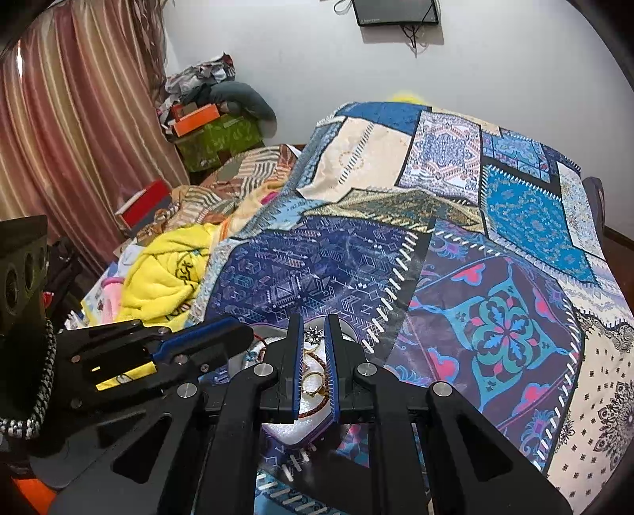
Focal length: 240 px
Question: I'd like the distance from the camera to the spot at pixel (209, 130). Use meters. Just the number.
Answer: 1.213

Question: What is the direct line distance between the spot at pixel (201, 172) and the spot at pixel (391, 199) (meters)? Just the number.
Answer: 1.575

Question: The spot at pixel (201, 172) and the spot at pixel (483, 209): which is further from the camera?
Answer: spot at pixel (201, 172)

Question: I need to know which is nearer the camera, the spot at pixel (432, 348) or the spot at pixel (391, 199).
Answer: spot at pixel (432, 348)

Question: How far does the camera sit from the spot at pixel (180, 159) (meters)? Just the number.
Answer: 1.480

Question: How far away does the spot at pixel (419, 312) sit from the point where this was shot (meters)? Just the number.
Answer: 0.188

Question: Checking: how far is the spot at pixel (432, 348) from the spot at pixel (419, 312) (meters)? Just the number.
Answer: 0.033

